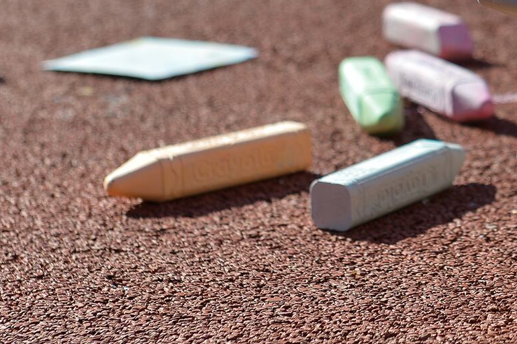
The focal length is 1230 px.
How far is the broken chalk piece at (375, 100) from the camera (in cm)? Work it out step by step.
Endpoints: (349, 57), (391, 133)
True span ≈ 19.4 cm
Span in pixels = √((391 - 349)² + (133 - 57)²) = 87 px
Distance = focal length · true span / span in pixels = 1230 · 19.4 / 87 = 274.3 cm
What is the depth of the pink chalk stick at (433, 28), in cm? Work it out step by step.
Endpoints: (381, 16), (473, 43)
True span ≈ 24.9 cm
Span in pixels = √((473 - 381)² + (43 - 16)²) = 96 px
Distance = focal length · true span / span in pixels = 1230 · 24.9 / 96 = 319.0 cm
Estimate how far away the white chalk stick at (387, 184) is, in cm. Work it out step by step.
Endpoints: (310, 211), (464, 150)
True span ≈ 31.0 cm
Span in pixels = √((464 - 310)² + (211 - 150)²) = 166 px
Distance = focal length · true span / span in pixels = 1230 · 31.0 / 166 = 229.7 cm
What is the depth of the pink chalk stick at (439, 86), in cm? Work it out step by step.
Endpoints: (384, 61), (494, 110)
True span ≈ 27.7 cm
Span in pixels = √((494 - 384)² + (110 - 61)²) = 120 px
Distance = focal length · true span / span in pixels = 1230 · 27.7 / 120 = 283.9 cm
